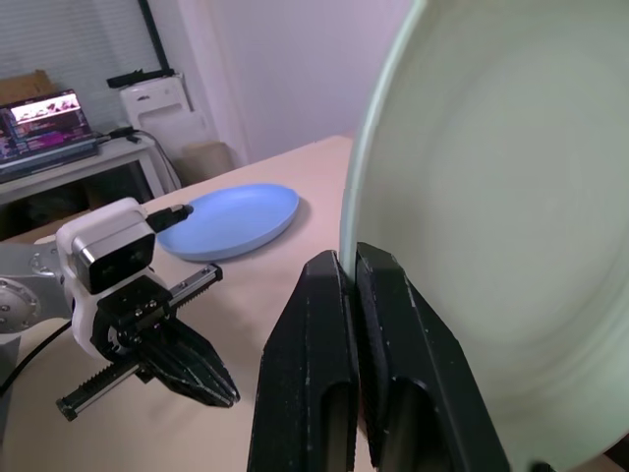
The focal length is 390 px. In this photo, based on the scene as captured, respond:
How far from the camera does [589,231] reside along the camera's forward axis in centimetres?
14.3

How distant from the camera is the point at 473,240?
12.2 cm

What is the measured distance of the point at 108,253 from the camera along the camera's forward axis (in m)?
0.21

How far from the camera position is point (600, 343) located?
0.16 metres

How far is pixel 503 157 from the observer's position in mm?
120

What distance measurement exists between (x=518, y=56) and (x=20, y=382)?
44.6 centimetres

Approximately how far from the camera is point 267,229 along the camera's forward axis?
1.633 ft

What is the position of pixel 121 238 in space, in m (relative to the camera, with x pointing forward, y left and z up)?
(0.215, 0.105, -0.002)

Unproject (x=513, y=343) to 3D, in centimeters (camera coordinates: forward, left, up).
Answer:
(14.1, -7.5, -4.0)

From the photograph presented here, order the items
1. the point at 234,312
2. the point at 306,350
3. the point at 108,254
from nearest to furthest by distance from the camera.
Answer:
the point at 306,350, the point at 108,254, the point at 234,312

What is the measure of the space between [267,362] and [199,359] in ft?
0.57

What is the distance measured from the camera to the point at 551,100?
123 mm

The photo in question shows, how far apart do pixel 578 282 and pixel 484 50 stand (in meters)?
0.10

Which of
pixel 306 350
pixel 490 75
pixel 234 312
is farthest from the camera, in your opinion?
pixel 234 312

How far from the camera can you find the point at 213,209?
0.59 meters

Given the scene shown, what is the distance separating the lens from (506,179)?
12.2cm

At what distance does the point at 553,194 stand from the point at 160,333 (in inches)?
8.50

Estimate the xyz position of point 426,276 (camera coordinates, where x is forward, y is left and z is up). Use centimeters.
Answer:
(11.7, -3.5, -1.2)

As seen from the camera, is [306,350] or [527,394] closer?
[306,350]

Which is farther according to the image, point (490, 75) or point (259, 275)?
point (259, 275)

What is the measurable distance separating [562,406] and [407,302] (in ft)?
0.41

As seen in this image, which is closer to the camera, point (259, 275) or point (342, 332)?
point (342, 332)

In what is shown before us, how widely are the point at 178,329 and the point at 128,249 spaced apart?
0.06 metres
